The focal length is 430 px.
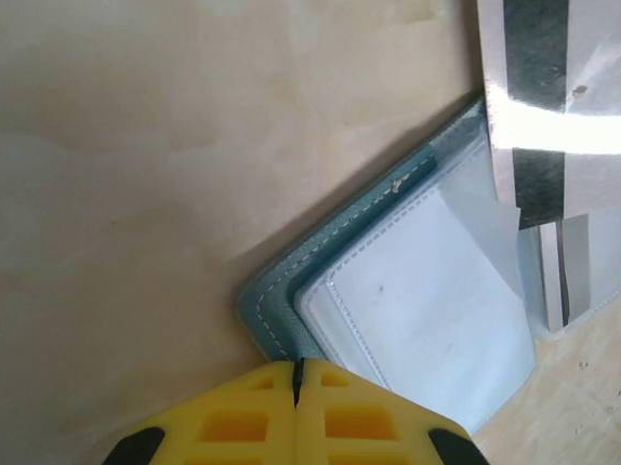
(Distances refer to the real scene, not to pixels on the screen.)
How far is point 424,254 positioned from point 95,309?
0.244 ft

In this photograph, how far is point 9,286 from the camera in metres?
0.064

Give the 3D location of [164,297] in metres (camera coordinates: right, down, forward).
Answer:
(-0.027, 0.012, 0.079)

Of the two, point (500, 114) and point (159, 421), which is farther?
point (500, 114)

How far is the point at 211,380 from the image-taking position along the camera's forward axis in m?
0.091

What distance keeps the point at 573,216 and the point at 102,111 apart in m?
0.121

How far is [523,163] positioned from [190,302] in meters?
0.090

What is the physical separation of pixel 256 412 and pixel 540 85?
9.6 centimetres

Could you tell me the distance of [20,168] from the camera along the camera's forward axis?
2.35 inches

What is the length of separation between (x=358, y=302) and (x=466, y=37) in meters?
0.068

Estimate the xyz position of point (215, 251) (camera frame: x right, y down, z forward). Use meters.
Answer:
(-0.018, 0.004, 0.082)

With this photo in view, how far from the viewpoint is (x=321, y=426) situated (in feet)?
0.211

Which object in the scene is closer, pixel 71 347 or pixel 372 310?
pixel 71 347

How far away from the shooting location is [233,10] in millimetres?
70

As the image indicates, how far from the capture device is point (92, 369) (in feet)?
0.246

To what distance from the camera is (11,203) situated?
0.199 feet

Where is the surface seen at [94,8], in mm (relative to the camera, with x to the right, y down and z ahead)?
(-31, -32, 59)

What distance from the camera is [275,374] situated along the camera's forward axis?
82mm

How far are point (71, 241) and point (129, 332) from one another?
0.067ft

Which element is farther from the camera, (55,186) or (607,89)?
(607,89)

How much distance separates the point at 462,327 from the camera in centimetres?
12.0
